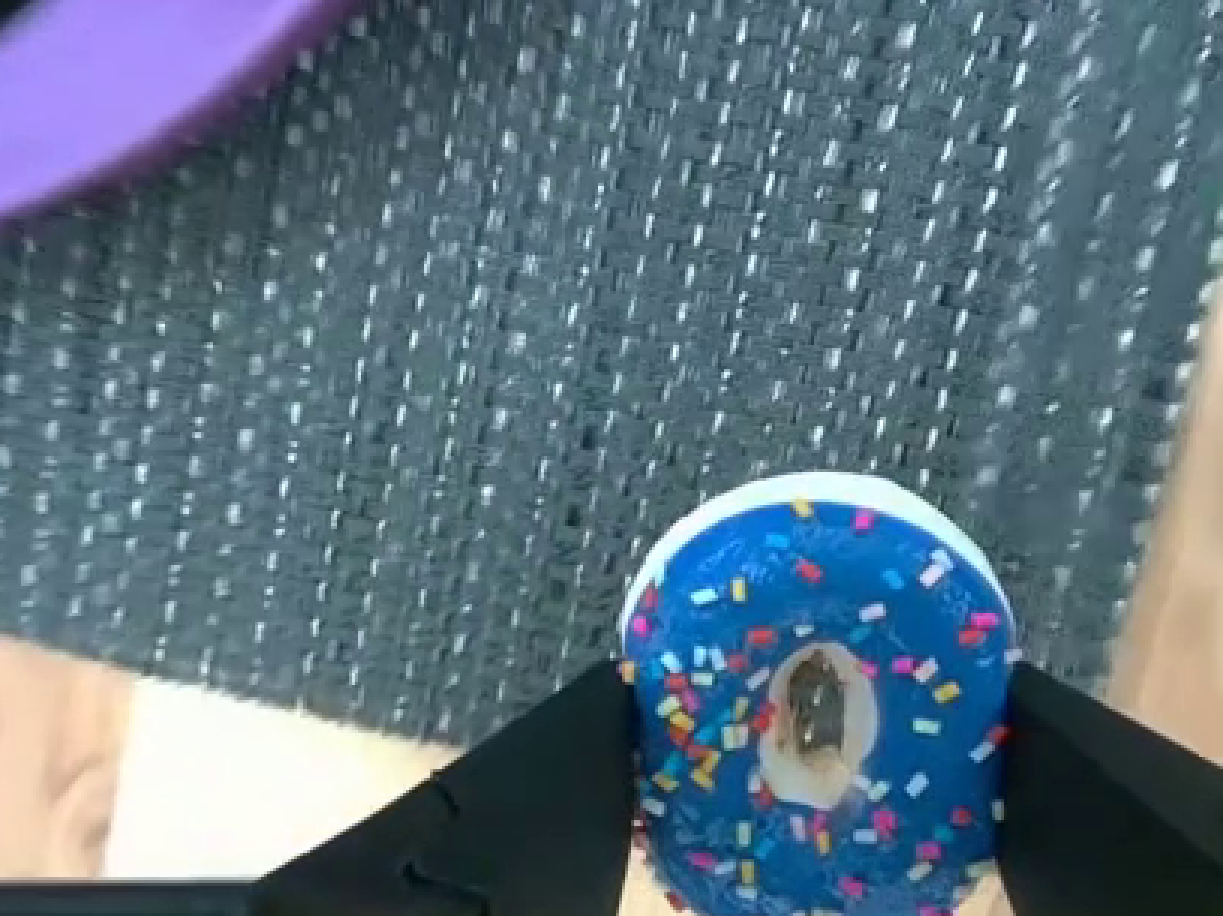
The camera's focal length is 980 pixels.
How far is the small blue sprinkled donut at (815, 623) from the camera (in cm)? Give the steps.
Actual size ≈ 3.6 cm
Edges: (642, 738), (1003, 697)
Apparent size = √((1003 − 642)² + (738 − 697)²) = 363 px
Distance from the camera = focal length × actual size ÷ apparent size = 980 × 3.6 ÷ 363 = 9.7 cm
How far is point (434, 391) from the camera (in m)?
0.133
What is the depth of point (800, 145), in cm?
12.5
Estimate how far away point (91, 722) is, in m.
0.144
